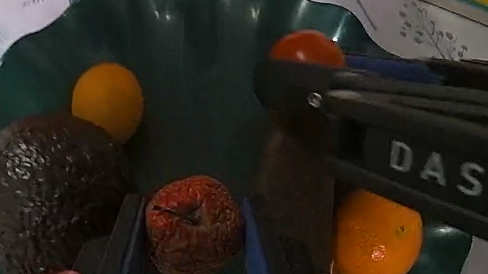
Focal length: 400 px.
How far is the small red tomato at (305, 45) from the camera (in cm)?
16.4
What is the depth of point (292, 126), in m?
0.141
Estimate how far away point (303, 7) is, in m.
0.203
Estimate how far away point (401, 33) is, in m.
0.237
